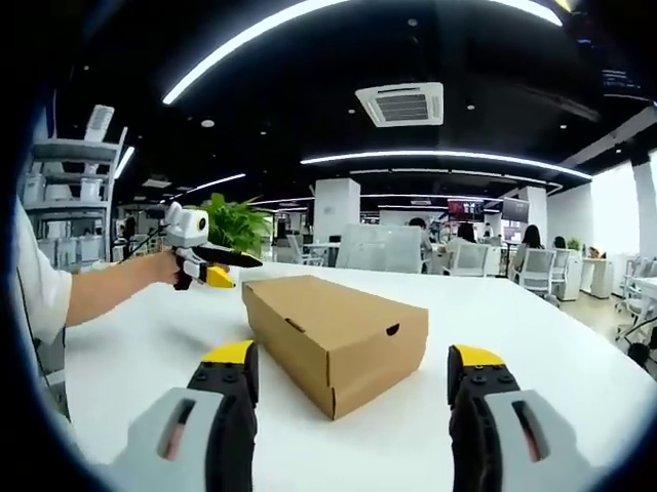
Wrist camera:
For my depth test, please say which of the surface at (401, 81) and the small dark notch at (392, 330) is the farther object.
[1] the small dark notch at (392, 330) [2] the surface at (401, 81)

2

How far does the camera sit from the box at (334, 339)?
[1] 18.3 centimetres [2] 11.9 centimetres

1

please estimate depth for the surface at (248, 350)
[1] 17.7 centimetres [2] 9.3 centimetres

2

How far back from the surface at (309, 354) is the surface at (339, 157) along the optical axis?
[1] 184.2 centimetres [2] 377.3 centimetres

2

Does the surface at (319, 240) fall at a range of less than 800 centimetres from the camera?
[1] Yes [2] No

1

Which sits in front relative to the camera, the surface at (300, 363) or the surface at (495, 254)?
[1] the surface at (300, 363) [2] the surface at (495, 254)

1

How far apart, point to point, are the box at (334, 339) and the surface at (319, 240)?
[1] 2545.4 centimetres [2] 846.0 centimetres [3] 1467.4 centimetres [4] 487.7 centimetres

4

Calculate the distance from the surface at (401, 81) to the small dark notch at (392, 330).
[1] 390.1 centimetres [2] 242.8 centimetres [3] 626.7 centimetres

2

